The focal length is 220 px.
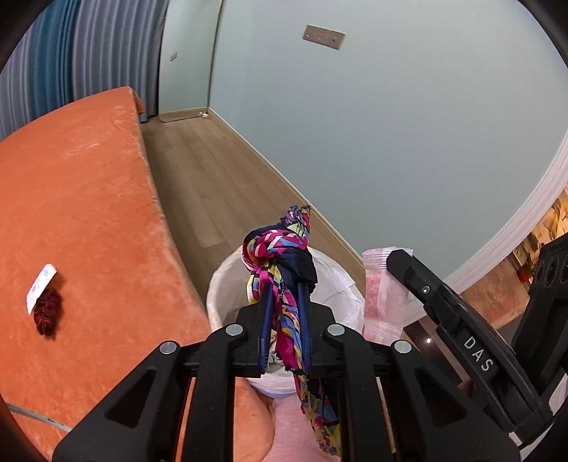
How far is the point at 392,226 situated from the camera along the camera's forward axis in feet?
2.84

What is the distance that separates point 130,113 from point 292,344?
1027mm

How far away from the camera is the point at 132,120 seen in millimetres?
629

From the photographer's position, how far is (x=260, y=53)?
1049 millimetres

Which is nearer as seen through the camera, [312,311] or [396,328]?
[312,311]

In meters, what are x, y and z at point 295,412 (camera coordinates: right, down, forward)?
(0.016, 0.271, 0.243)

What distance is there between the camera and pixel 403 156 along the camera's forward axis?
0.72 metres

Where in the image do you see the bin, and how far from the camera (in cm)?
(341,284), 38.0 cm

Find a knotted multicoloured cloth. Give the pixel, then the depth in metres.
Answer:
[280, 259], 0.119 metres

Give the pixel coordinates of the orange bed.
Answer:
[88, 212]

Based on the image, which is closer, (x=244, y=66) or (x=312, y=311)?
(x=312, y=311)

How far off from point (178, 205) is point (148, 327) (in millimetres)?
897

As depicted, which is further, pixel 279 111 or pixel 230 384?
pixel 279 111

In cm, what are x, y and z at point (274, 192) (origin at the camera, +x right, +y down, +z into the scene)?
(-6.0, -23.4, 129.6)

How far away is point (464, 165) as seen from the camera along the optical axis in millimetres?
540

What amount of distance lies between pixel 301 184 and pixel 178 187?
0.70 metres

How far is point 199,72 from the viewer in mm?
1486

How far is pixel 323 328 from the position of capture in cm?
7.9

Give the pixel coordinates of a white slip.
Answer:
[41,287]

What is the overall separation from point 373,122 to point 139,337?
3.201 ft

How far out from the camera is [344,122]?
2.824ft
